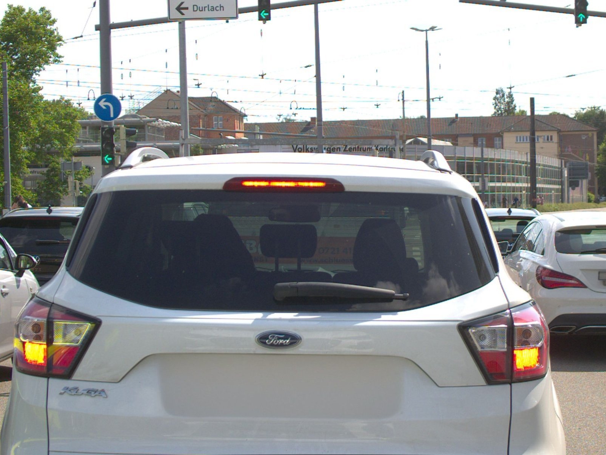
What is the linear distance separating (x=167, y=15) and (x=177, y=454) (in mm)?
24693

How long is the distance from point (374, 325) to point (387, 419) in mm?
266

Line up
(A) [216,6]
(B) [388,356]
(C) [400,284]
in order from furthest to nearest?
(A) [216,6], (C) [400,284], (B) [388,356]

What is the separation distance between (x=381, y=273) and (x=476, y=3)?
993 inches

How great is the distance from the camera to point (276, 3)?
2760 cm

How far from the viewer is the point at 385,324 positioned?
11.8 feet

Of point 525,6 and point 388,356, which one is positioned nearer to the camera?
point 388,356

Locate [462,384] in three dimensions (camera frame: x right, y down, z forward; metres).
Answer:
(0.44, 0.43, 3.60)

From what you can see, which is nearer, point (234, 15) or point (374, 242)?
point (374, 242)

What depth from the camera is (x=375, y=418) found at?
349 centimetres

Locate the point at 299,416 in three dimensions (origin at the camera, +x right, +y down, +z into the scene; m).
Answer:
(-0.01, 0.53, 3.69)

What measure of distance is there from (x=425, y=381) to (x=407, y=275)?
1.07 ft

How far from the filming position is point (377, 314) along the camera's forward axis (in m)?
3.54

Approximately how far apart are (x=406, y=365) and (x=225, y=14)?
24728mm

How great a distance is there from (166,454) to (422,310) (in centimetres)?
82

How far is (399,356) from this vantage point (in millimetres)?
3549

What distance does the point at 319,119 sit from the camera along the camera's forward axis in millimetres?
72426

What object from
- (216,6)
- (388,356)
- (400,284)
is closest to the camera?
(388,356)

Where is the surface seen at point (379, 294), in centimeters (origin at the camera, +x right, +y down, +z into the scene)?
(21, 18, 359)

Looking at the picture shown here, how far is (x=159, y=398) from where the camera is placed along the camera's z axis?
3.62m

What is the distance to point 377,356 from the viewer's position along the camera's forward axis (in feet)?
11.6

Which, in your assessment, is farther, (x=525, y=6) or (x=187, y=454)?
(x=525, y=6)

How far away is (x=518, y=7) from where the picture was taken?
28175 mm
